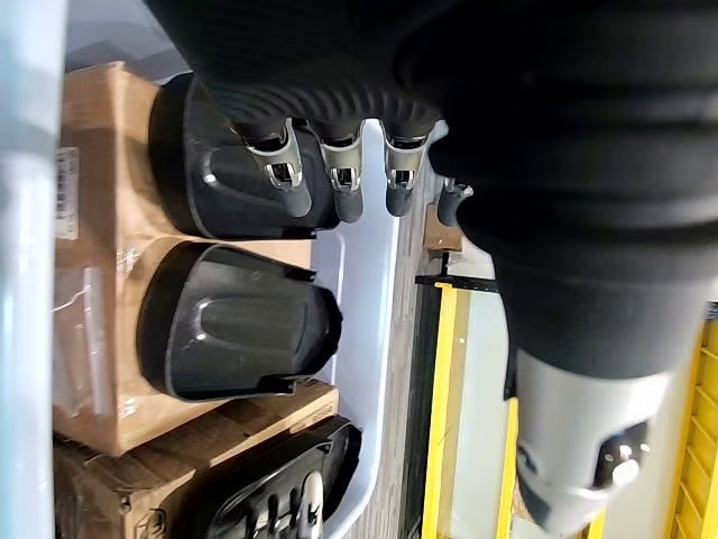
How far apart are the point at 174,512 and the point at 552,499 in real space, point to point?
A) 16.0 centimetres B) 29.9 centimetres
B)
Say the depth of the point at 174,512.
A) 9.1 centimetres B) 26.9 centimetres C) 5.3 centimetres D) 15.7 centimetres
B)
Say whether the point at 672,20 sits closer to the lens than the point at 552,499 does.
A) Yes B) No
A)
